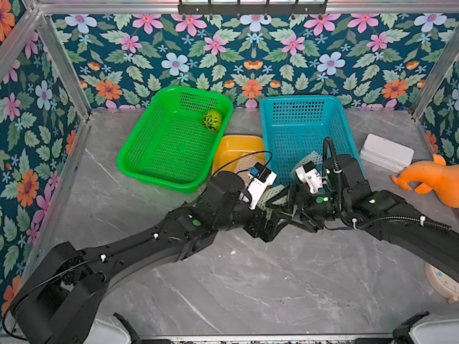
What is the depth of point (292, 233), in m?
0.94
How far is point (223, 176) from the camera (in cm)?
66.0
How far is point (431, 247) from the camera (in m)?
0.52
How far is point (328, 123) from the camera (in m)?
1.15
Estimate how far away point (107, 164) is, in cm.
109.6
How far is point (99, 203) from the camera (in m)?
1.00
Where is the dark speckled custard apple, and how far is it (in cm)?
(211, 120), 111.1 cm
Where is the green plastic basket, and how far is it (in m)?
(171, 147), 1.117 m
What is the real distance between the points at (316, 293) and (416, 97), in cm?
78.9
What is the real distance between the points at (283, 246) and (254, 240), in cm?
7.7
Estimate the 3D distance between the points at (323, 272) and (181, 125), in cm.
63.3
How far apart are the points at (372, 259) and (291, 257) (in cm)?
21.1
